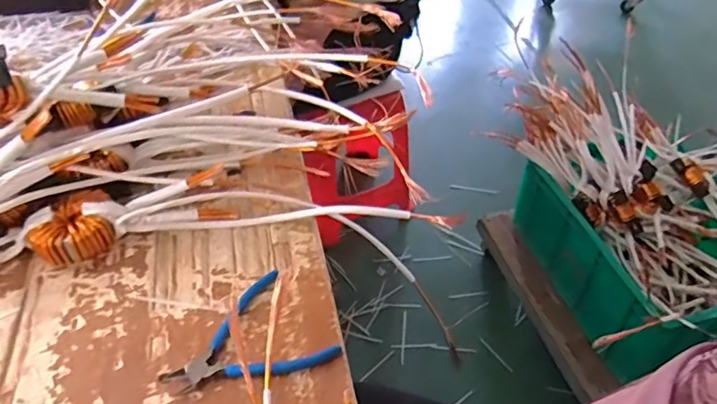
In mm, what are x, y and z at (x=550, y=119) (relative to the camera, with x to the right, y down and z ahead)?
(439, -188, 1209)

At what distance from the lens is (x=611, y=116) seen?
48.52 inches

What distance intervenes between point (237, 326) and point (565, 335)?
0.909 metres

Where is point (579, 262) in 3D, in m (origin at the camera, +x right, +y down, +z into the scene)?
(0.492, 0.135, 1.176)

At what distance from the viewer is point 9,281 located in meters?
0.569

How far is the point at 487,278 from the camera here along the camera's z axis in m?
1.476

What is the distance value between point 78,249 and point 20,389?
0.144 m

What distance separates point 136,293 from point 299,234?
0.182 metres

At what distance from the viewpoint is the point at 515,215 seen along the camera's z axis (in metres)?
1.459

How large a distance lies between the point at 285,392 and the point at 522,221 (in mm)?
1051

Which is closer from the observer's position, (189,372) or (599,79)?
(189,372)

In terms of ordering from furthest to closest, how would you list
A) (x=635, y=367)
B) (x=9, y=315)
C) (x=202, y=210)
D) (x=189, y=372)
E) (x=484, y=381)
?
(x=484, y=381) → (x=635, y=367) → (x=202, y=210) → (x=9, y=315) → (x=189, y=372)

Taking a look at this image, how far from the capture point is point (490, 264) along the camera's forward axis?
1498 millimetres

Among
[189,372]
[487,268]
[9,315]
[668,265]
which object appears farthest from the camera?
[487,268]

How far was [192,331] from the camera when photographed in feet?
1.719

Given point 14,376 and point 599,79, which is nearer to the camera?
point 14,376

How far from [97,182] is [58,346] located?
7.07 inches

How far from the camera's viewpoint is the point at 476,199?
194.6 centimetres

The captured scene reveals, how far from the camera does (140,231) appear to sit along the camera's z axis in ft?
1.983

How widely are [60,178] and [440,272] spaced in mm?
1109

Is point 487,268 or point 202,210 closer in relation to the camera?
point 202,210

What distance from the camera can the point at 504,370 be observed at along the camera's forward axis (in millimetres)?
1294

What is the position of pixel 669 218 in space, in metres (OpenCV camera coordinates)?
(0.666, 0.035, 1.128)
